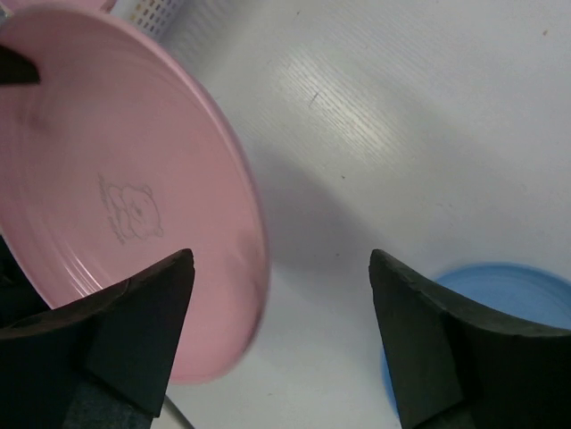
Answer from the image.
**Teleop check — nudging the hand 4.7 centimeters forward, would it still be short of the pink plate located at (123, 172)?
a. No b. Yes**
b

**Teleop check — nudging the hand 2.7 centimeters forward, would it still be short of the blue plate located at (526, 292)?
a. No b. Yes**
b

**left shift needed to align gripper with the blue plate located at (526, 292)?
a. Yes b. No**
b

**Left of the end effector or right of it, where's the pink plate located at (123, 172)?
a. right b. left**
b

